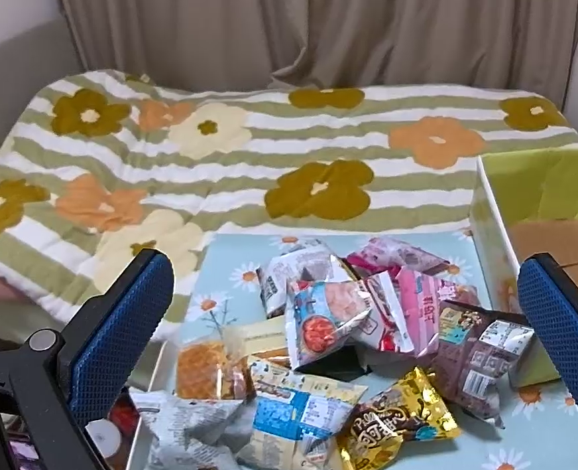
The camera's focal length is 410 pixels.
How far away from the viewer does the spot at pixel (x=403, y=97) sit? No need to be exact. Use a full sentence.

The range from the camera to the spot at pixel (x=403, y=97) is 1.3 m.

What's the additional depth of the spot at pixel (x=260, y=119) compared with the spot at pixel (x=518, y=139)? No need to be exact. Use a full sentence.

Relative to the camera, the spot at pixel (x=260, y=119) is deeper than the spot at pixel (x=518, y=139) by 0.2 m.

If you measured straight from the spot at pixel (x=550, y=49) to the spot at pixel (x=518, y=139) with a ruler, what would you get? No need to be exact. Use a full sentence.

Measured in 3D, the distance from the spot at pixel (x=550, y=49) to the spot at pixel (x=518, y=139) is 0.6 m.

whats closer to the camera the spot at pixel (x=164, y=4) or the spot at pixel (x=0, y=91)
Use a full sentence.

Between the spot at pixel (x=164, y=4) and the spot at pixel (x=0, y=91), the lens is nearest to the spot at pixel (x=0, y=91).

Estimate the true distance between the spot at pixel (x=260, y=119) and the spot at pixel (x=164, y=4). No need to be exact. Reply in plain English.

Straight-line distance, the spot at pixel (x=260, y=119) to the spot at pixel (x=164, y=4): 0.7 m.

